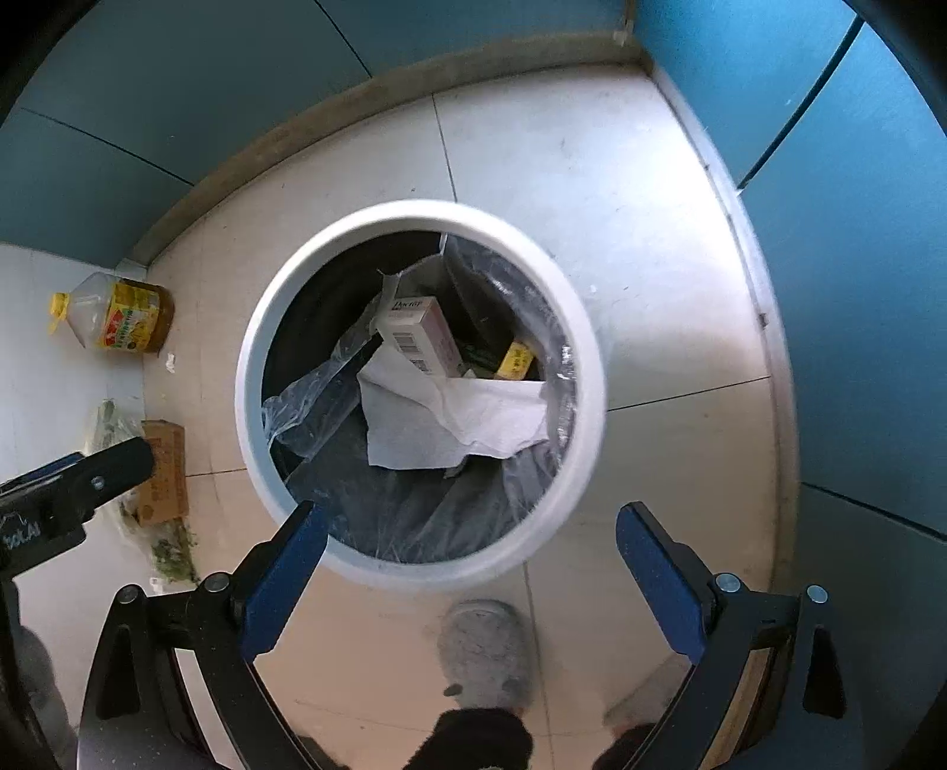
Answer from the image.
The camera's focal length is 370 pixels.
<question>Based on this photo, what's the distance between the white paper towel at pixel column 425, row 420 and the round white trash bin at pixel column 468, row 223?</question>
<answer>About 7.1 inches.</answer>
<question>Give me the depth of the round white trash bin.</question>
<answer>About 7.5 inches.</answer>
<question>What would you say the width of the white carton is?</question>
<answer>About 1.8 inches.</answer>
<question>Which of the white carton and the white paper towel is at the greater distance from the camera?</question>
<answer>The white paper towel.</answer>
